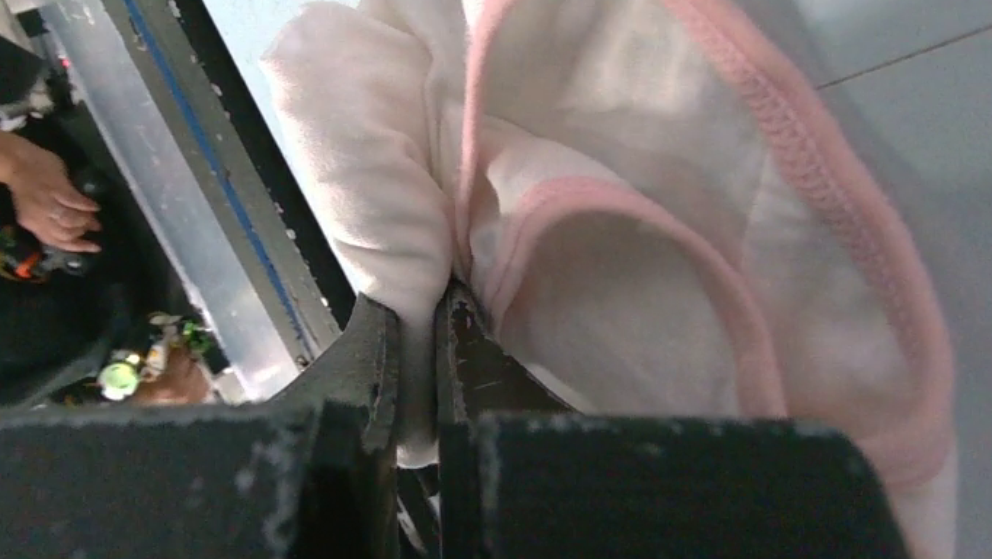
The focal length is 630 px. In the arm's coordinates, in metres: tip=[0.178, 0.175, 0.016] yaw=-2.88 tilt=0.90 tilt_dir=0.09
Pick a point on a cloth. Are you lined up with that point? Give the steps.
Cloth: pixel (568, 143)
Spot straight below the gripper: (459, 269)
Error right in the picture ≈ 0.029 m
Error up in the picture ≈ 0.057 m
Picture right, in the arm's axes = (cos(yaw), sin(yaw)) = (cos(-2.88), sin(-2.88)) = (-0.966, -0.259)
Picture up, in the arm's axes = (-sin(yaw), cos(yaw)) = (0.259, -0.966)
Move = error right · picture right + error up · picture up = 0.029 · (-0.966, -0.259) + 0.057 · (0.259, -0.966) = (-0.013, -0.063) m
Goal = tip + move = (0.178, 0.175) + (-0.013, -0.063) = (0.165, 0.112) m
Length of the move = √((-0.013)² + (-0.063)²) = 0.064 m
Lined up (within 0.02 m)? 0.064 ≥ 0.02, so no
